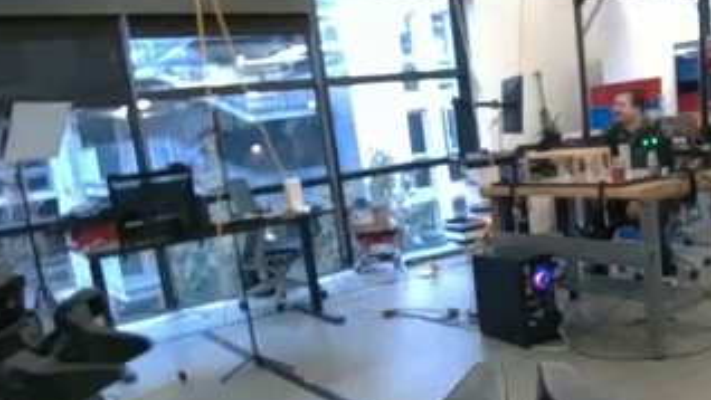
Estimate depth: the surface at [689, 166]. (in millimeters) Approx. 2761 millimeters.
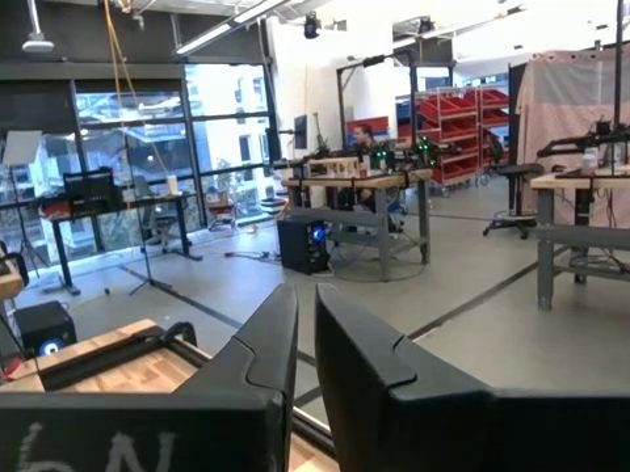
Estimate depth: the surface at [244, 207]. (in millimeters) Approx. 4769 millimeters.
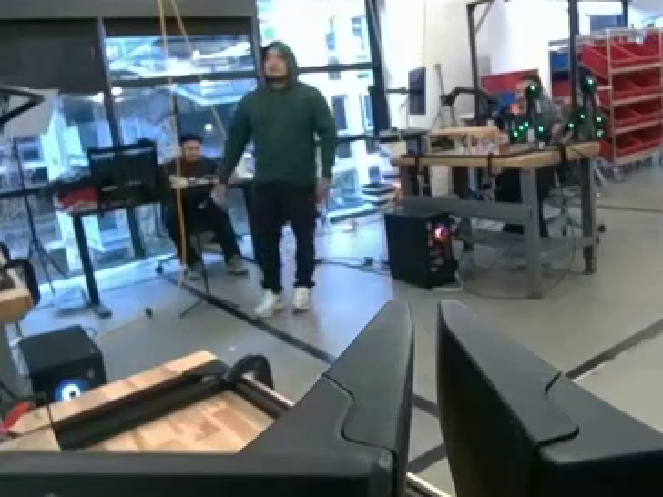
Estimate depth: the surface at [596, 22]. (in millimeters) Approx. 4920 millimeters.
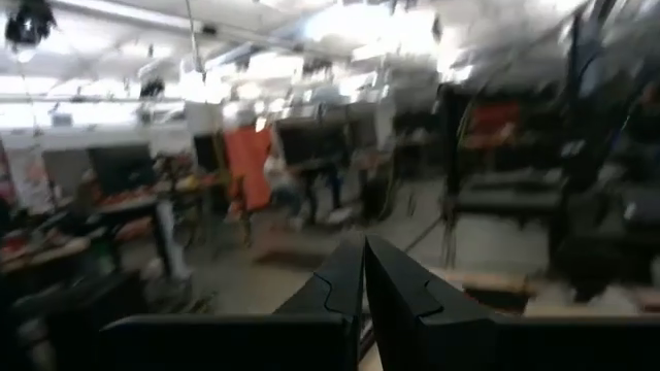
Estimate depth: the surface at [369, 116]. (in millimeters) Approx. 4912 millimeters.
